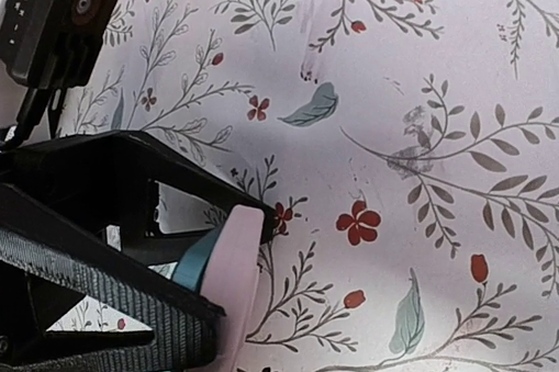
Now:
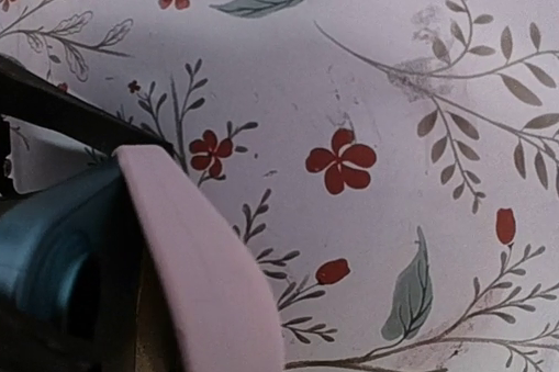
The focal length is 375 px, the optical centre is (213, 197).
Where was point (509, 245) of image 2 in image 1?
[483, 283]
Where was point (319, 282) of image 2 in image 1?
[345, 306]
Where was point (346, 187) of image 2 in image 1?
[361, 240]
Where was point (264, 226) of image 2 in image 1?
[311, 266]
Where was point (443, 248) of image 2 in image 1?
[430, 284]
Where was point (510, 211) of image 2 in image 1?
[482, 256]
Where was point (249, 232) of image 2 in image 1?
[302, 270]
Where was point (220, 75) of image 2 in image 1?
[285, 165]
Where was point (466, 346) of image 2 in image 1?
[454, 364]
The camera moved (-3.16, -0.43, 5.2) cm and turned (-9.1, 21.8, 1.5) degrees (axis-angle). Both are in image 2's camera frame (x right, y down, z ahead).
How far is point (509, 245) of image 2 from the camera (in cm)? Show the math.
In image 1: (483, 283)
Lens distortion: too large to triangulate
Estimated depth ≈ 7.6 cm
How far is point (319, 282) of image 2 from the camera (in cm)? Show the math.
In image 1: (345, 306)
Lens distortion: too large to triangulate
Estimated depth ≈ 9.8 cm
